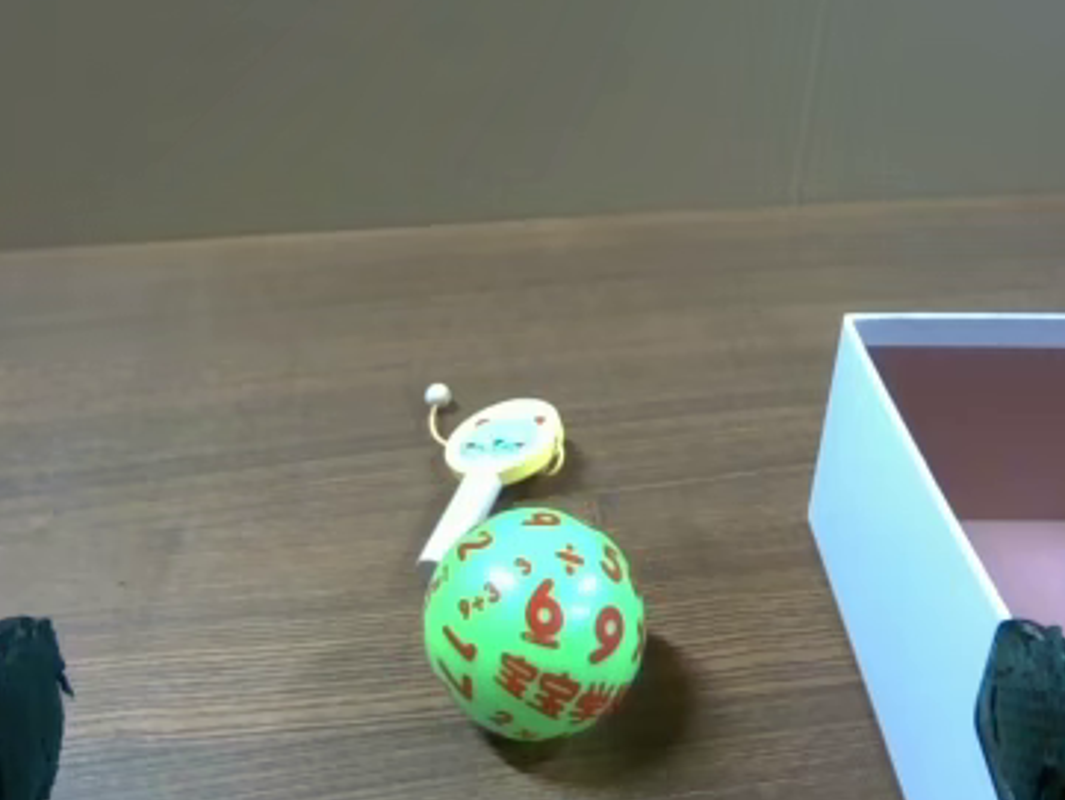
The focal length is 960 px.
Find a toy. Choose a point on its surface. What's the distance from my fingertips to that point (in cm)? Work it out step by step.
Where the fingertips would meet: pixel (518, 667), depth ≈ 9.5 cm
Toy: pixel (535, 606), depth ≈ 25.7 cm
Ahead = object depth - fingertip depth = 25.7 - 9.5 = 16.2 cm
Right of the fingertips ≈ 0.3 cm
Down from the fingertips ≈ 4.1 cm
Total distance = √(ahead² + right² + down²) = √(16.2² + 0.3² + 4.1²) = 16.7 cm
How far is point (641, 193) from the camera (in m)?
0.639
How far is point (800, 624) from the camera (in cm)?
32.9
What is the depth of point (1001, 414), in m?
0.344
